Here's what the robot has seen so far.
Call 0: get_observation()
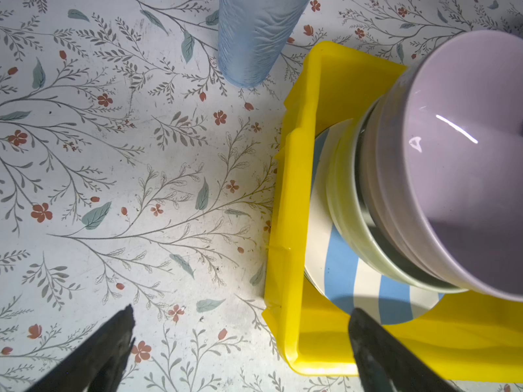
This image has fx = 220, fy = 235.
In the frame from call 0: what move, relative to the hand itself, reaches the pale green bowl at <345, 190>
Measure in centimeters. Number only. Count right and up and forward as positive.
8.0, 1.9, 8.3
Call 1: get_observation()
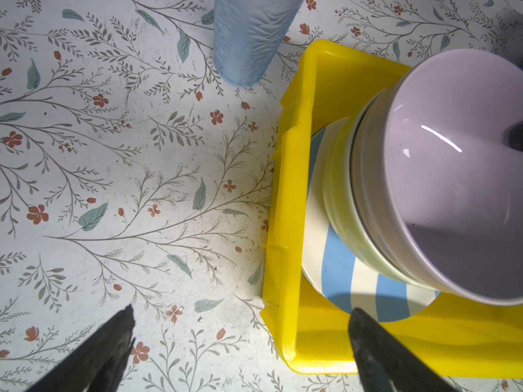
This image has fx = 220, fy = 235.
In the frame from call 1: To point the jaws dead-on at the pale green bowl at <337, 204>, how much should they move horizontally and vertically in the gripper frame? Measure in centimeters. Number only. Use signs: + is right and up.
7.7, 0.7
